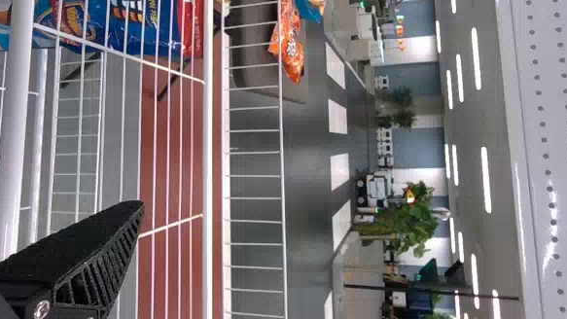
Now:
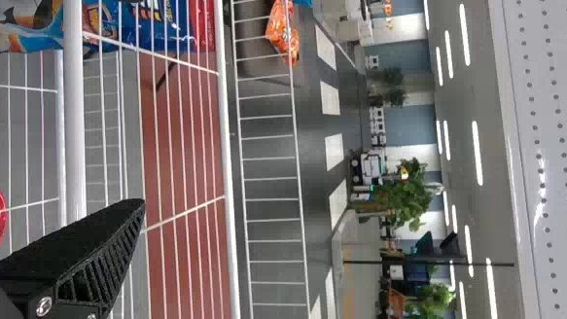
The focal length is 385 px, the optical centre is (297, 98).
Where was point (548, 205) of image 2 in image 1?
[559, 245]
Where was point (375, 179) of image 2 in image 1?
[381, 201]
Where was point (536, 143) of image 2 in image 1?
[547, 173]
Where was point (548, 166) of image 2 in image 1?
[560, 200]
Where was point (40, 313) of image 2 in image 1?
on the gripper
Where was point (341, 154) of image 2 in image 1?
[347, 173]
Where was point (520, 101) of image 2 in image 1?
[530, 126]
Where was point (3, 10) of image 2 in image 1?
out of view
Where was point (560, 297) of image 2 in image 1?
out of view
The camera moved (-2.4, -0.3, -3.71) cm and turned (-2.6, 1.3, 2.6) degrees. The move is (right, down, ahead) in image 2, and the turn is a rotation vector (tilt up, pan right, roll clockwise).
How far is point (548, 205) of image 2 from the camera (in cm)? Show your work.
Match in image 1: (559, 245)
Lens distortion: small
Corrected for the turn = (559, 245) rotated by (2.6, -1.3, -2.6) degrees = (548, 212)
Disparity in y = 212 - 205 = 7 px, too small to triangulate
Depth by eye ≈ 42.0 cm
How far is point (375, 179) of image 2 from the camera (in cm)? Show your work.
Match in image 1: (381, 201)
Lens distortion: small
Corrected for the turn = (381, 201) rotated by (2.6, -1.3, -2.6) degrees = (375, 178)
Disparity in y = 178 - 179 = -1 px, too small to triangulate
Depth by eye ≈ 799.4 cm
